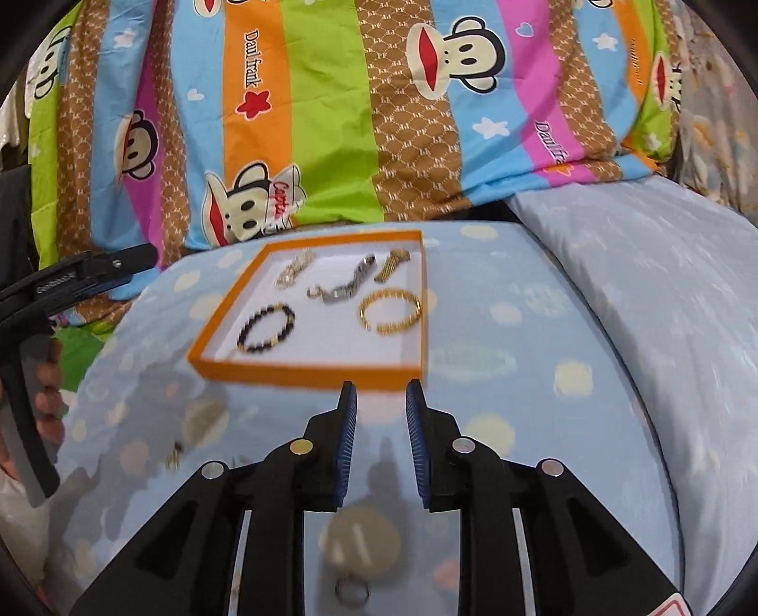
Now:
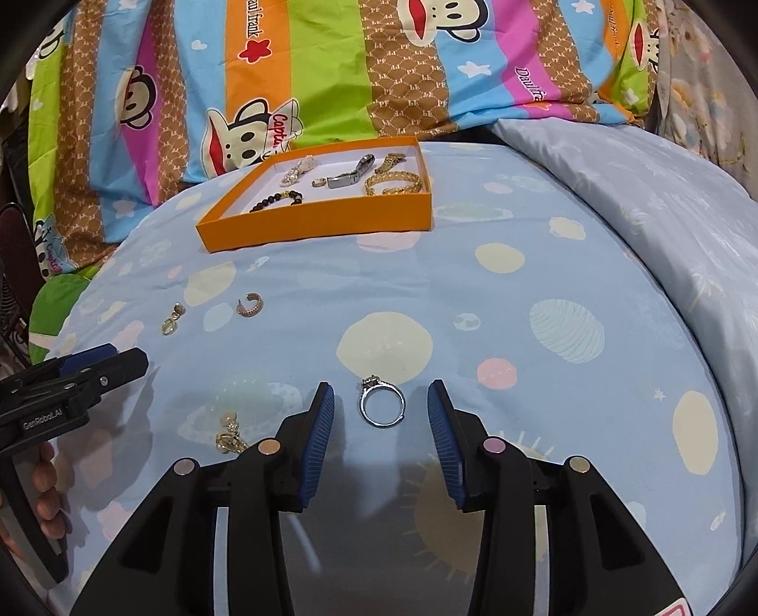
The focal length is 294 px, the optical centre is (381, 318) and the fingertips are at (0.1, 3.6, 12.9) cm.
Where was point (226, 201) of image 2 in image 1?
[217, 317]
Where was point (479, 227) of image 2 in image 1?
[477, 386]
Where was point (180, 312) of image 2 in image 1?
[180, 450]
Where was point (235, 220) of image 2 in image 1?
[223, 364]
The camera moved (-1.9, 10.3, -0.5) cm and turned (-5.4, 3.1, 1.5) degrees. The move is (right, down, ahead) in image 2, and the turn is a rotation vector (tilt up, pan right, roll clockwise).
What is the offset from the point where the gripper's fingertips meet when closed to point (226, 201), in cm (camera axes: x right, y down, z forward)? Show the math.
Same point in image 1: (217, 317)
Lens distortion: too large to triangulate
Depth ≈ 26.5 cm
Right of the camera ≈ -16.5 cm
Down from the camera ≈ -12.6 cm
From the fingertips = (right, down, depth) - fingertips = (-16.5, -12.6, 26.5) - (0.1, 3.6, 12.9) = (-16.6, -16.2, 13.6) cm
Is that point where the fingertips would close? no
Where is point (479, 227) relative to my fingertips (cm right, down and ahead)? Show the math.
Same point in image 1: (477, 386)
Lens distortion: too large to triangulate
Depth ≈ 21.7 cm
Right of the camera ≈ 7.8 cm
Down from the camera ≈ -7.3 cm
From the fingertips = (right, down, depth) - fingertips = (7.8, -7.3, 21.7) - (0.1, 3.6, 12.9) = (7.7, -10.9, 8.8) cm
Is that point where the fingertips would close? no
